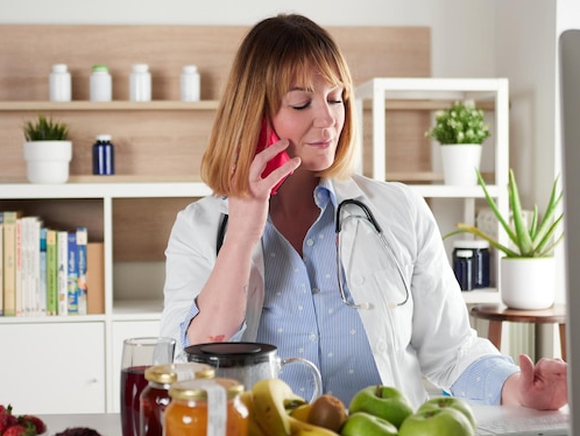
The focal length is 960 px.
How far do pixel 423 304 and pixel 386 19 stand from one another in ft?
6.34

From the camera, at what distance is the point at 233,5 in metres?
3.60

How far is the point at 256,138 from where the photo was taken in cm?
200

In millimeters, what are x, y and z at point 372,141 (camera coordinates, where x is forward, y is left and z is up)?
(3669, -312, 290)

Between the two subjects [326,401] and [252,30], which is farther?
[252,30]

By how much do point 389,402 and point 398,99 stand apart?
8.28ft

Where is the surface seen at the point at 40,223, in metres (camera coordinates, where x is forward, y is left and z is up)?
(3.35, 0.88, -0.02)

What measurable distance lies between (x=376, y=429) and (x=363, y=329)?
0.69 metres

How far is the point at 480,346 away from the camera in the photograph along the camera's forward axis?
1.90 m

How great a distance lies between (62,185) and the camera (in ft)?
10.8

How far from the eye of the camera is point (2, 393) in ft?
10.7

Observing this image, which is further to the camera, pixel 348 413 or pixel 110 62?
pixel 110 62

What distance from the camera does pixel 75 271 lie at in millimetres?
3339

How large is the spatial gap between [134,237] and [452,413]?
2.61 metres

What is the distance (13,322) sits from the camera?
10.7ft

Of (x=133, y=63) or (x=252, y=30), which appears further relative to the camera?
(x=133, y=63)

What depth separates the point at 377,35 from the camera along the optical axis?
3673 mm

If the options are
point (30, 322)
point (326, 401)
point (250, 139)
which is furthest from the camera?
point (30, 322)

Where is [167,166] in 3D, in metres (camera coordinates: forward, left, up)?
(3.63, 0.47, 0.20)

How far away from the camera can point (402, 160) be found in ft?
12.2

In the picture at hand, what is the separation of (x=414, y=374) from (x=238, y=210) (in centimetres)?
49

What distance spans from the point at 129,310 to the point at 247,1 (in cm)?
123

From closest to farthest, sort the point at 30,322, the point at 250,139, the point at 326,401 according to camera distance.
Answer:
the point at 326,401 → the point at 250,139 → the point at 30,322
